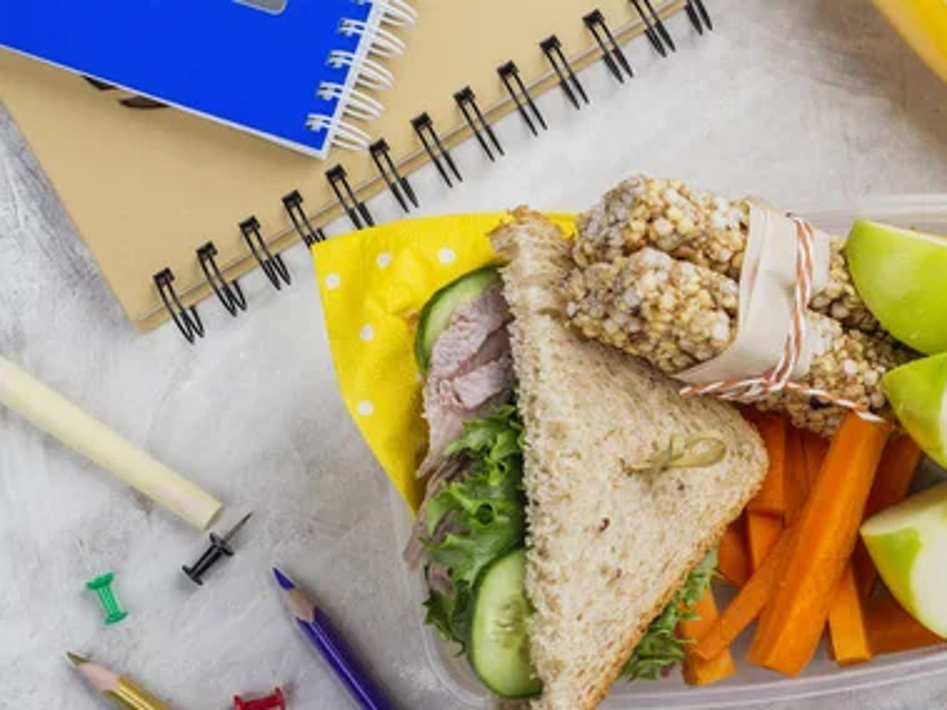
the yellow polka dot napkin observed depth (cm): 55.7
depth reading for the carrot stick near [820, 548] (cm): 54.8
the sandwich depth (from camera) (cm): 51.7
the yellow polka dot napkin near [388, 321] ↔ the sandwich near [563, 498] distance (cm): 7.9
pixel [388, 686] to the carrot stick near [820, 548] dist (cm): 13.5
pixel [48, 406] depth (from camera) (cm): 58.4
